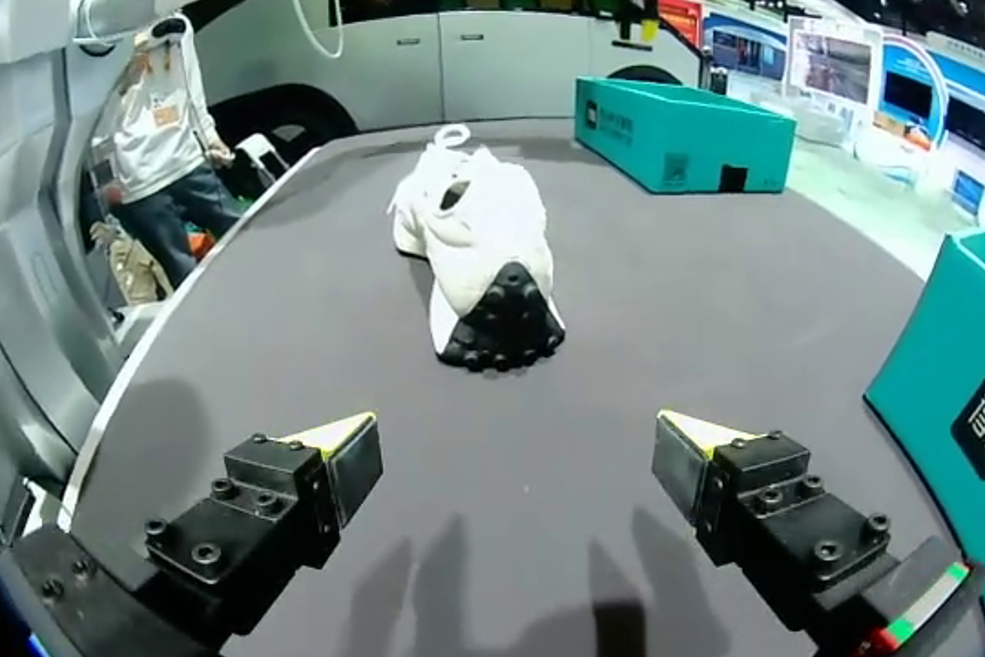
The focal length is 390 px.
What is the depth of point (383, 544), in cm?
14.8
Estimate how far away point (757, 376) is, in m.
0.233
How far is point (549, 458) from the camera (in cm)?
19.4
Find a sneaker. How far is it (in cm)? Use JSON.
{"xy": [476, 252], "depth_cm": 22.5}
